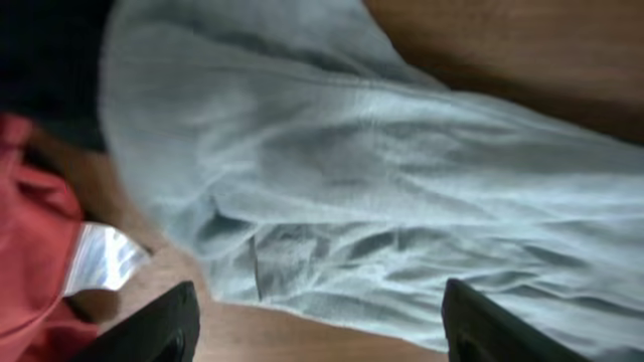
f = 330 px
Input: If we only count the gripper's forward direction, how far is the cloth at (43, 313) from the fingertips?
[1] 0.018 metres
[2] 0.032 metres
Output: 2
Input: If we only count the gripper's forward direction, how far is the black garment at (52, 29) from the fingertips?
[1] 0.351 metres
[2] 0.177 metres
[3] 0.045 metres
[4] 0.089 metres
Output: 3
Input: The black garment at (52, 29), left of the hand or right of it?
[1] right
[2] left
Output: 2
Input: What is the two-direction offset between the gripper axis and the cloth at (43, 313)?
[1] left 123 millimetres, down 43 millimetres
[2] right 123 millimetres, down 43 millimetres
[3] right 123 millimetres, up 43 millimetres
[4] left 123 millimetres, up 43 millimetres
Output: 1
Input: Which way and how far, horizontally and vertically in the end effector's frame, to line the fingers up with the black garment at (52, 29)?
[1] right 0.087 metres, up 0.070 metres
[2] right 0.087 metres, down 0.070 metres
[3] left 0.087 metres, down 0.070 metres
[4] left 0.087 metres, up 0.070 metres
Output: 4
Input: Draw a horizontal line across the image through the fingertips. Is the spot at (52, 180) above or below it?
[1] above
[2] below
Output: 1
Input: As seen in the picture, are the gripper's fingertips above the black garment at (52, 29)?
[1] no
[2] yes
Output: 1
